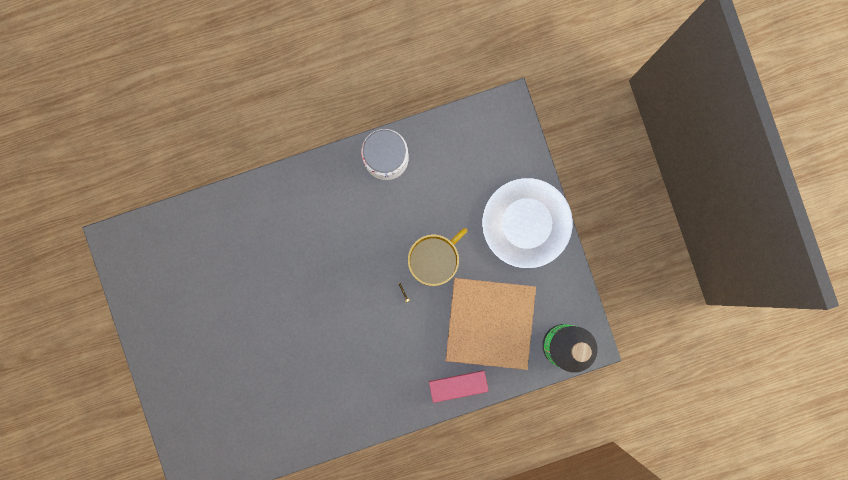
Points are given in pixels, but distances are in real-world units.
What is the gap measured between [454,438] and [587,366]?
103.7cm

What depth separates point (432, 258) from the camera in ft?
8.445

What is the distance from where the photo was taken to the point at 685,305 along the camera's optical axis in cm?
337.3

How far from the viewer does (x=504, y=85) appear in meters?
2.589

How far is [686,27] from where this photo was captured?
8.728 ft

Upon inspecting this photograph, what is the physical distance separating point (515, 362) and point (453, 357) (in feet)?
0.358

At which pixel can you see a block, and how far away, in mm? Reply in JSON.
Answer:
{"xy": [458, 386], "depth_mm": 2543}

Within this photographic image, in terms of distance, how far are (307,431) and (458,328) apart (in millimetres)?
324

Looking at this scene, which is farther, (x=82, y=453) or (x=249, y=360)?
(x=82, y=453)

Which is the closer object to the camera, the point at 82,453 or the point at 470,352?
the point at 470,352

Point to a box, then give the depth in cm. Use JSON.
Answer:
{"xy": [490, 323], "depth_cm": 254.9}

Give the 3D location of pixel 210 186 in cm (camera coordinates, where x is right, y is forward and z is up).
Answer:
(-38.0, 258.3, 9.5)

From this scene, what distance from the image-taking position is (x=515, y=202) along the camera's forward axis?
257.8 centimetres

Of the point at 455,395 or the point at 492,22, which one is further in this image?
the point at 492,22

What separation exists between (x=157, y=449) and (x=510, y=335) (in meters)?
0.655

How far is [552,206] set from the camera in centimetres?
257.3

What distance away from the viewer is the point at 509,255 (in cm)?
256.6

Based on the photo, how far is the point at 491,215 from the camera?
256.9 cm

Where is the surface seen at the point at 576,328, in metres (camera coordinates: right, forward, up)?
(0.250, 2.380, -0.145)
